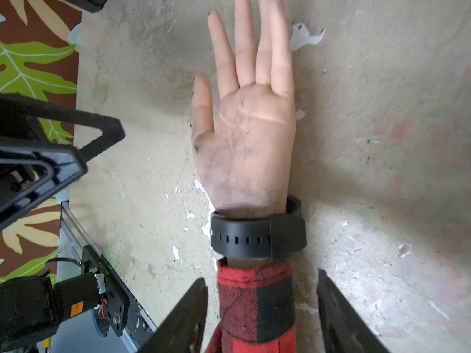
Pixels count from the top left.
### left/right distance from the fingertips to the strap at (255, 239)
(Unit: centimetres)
left by 0.4

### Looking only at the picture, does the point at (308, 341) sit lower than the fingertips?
yes

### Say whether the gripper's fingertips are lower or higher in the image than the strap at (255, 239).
lower

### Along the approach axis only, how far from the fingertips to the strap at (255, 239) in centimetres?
2.8

